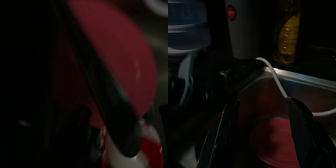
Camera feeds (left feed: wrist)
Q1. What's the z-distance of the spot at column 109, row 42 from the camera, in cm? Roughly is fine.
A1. 35 cm.

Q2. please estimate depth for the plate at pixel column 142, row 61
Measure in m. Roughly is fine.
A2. 0.36 m.

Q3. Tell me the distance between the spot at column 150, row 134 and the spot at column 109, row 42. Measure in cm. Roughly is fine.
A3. 16 cm.

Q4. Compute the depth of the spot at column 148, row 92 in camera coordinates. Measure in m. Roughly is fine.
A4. 0.35 m.

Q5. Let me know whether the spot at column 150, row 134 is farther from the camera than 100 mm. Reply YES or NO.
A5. YES.

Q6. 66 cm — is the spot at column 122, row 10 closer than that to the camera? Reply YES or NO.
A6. YES.

